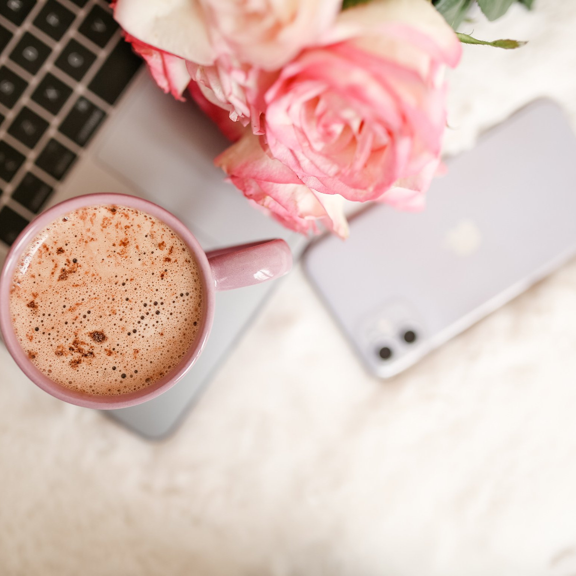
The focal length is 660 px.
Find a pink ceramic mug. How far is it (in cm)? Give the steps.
Location: (210, 275)
Opposite edges: (0, 329), (290, 254)
Span in the image = sqrt((290 - 0)^2 + (329 - 254)^2) = 300 px
Actual span: about 11.6 cm
Depth = focal length * actual span / span in the image = 660 * 11.6 / 300 = 25.5 cm
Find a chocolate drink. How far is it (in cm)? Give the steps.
Location: (105, 300)
Opposite edges: (16, 332), (197, 268)
Span in the image = sqrt((197 - 16)^2 + (332 - 268)^2) = 192 px
Actual span: about 8.2 cm
Depth = focal length * actual span / span in the image = 660 * 8.2 / 192 = 28.2 cm
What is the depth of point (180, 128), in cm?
33.0
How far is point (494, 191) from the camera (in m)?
0.360
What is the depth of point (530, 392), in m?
0.374
